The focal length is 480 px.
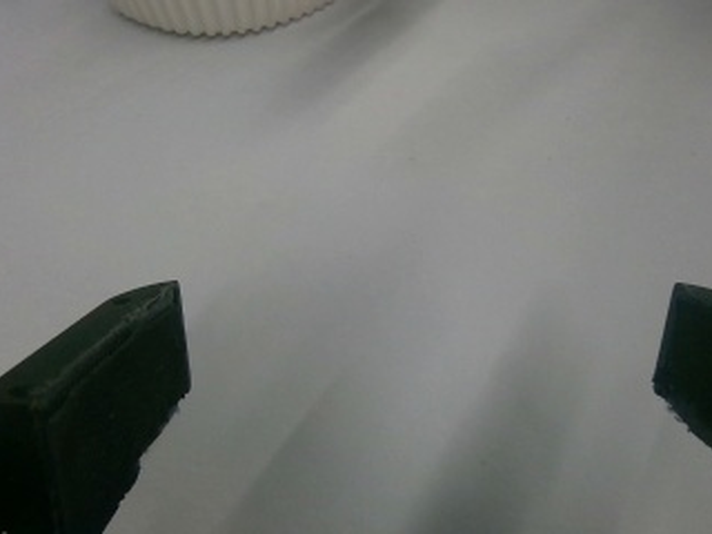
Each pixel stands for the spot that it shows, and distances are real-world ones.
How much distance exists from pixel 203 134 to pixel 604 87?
0.179m

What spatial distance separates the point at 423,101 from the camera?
0.689 ft

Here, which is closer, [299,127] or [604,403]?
[604,403]

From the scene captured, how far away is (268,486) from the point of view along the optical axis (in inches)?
4.85

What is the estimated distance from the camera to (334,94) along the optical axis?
8.35 inches

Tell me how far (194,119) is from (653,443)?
19.8 cm

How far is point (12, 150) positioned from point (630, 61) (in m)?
0.275

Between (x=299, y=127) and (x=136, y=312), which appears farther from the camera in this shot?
(x=299, y=127)

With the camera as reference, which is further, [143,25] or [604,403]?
[143,25]

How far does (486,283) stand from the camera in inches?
6.18

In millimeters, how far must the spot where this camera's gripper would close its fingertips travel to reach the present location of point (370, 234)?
59

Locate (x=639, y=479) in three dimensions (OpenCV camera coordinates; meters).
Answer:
(0.075, 0.056, 0.122)

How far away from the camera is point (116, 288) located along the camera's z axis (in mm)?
156

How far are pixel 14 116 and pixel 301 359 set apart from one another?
0.163m

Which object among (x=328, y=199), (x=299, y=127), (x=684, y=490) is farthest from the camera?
(x=299, y=127)

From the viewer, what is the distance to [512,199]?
0.584 feet

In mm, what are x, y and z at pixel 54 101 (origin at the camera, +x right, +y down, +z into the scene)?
(-127, -70, 208)

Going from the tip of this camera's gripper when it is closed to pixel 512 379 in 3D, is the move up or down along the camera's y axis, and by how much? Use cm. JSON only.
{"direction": "down", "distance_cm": 2.5}

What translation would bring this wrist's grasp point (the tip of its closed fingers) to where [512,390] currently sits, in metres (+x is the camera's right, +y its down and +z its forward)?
(0.030, 0.028, 0.024)

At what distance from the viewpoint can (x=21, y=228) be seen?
0.170 metres

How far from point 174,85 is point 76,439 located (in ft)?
0.618

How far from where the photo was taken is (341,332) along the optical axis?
0.483ft

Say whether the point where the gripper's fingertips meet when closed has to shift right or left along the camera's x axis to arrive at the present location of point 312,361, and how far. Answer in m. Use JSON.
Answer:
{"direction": "left", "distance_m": 0.027}

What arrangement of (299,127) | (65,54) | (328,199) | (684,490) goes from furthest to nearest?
(65,54), (299,127), (328,199), (684,490)

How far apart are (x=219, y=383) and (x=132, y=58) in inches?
6.60

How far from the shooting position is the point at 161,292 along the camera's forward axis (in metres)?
0.085

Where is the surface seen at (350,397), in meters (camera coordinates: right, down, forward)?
(-0.001, 0.037, 0.136)
